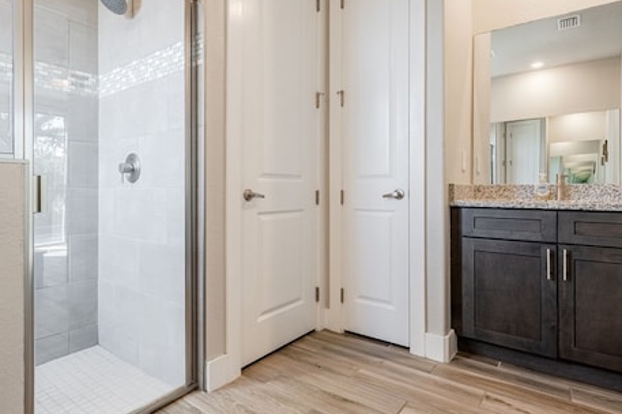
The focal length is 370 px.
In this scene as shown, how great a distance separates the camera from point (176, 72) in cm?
174

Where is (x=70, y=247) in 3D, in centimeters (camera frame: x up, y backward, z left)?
(-23, -211, 140)

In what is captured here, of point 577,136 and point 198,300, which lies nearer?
point 198,300

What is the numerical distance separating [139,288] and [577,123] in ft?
8.76

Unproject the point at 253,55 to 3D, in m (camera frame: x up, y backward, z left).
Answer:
(0.82, -1.95, 0.31)

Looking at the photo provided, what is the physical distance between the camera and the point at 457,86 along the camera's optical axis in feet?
7.38

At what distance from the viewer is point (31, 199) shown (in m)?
1.24

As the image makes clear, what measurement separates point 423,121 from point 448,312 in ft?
3.59

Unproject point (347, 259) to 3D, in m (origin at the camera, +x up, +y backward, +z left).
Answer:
(-0.34, -2.49, -0.24)

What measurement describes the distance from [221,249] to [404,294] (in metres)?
1.13

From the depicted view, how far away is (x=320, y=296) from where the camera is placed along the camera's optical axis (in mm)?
2549

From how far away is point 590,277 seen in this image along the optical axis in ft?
6.09

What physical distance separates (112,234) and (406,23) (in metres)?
2.11

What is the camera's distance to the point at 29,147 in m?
1.22

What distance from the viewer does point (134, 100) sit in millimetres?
1967

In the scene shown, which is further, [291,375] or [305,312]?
[305,312]

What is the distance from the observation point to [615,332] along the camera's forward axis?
1.80 metres

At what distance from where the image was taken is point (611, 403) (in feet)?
5.73

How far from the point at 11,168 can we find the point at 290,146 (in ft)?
4.57

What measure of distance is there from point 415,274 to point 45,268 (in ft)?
6.63

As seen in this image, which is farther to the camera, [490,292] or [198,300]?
[490,292]
